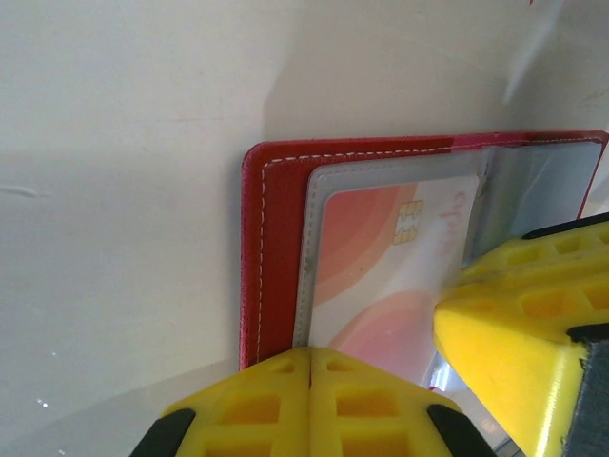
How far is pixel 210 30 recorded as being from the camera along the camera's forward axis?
0.060m

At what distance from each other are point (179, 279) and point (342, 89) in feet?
0.167

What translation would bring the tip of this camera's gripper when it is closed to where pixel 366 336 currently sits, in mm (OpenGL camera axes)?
(15, 5, -9)

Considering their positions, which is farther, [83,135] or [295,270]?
[295,270]

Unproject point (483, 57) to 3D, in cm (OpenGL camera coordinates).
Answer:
(4.8, 4.6, -9.9)

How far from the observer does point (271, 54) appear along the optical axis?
6.7cm

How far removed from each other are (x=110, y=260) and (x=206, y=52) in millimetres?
39

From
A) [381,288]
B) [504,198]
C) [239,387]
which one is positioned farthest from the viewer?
[504,198]

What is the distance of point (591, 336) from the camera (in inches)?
2.86

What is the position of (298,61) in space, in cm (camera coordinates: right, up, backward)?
(-0.1, 3.2, -7.1)

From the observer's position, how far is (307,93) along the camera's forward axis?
7.4 centimetres

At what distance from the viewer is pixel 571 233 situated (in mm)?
112

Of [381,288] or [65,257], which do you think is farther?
[381,288]

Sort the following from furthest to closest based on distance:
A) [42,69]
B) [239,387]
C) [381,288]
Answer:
[381,288] → [239,387] → [42,69]

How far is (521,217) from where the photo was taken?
13.0 centimetres

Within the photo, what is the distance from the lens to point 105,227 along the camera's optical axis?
0.204 ft

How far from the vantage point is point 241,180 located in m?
0.072

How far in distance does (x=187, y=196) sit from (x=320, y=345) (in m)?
0.050

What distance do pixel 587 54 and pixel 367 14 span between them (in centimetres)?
10.1

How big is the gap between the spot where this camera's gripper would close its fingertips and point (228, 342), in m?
0.022

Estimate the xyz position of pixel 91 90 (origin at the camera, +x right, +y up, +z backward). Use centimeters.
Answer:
(-3.1, 2.0, -5.4)

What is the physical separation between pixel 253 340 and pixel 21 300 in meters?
0.044

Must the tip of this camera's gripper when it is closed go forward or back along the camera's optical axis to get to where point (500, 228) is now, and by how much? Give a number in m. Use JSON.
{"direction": "forward", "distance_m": 0.031}

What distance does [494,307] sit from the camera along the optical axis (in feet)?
0.309

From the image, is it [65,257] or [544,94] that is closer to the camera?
[65,257]

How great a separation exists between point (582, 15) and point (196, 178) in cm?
13.2

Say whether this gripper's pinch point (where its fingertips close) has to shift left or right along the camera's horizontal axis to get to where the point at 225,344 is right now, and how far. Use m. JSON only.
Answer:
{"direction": "left", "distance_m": 0.020}
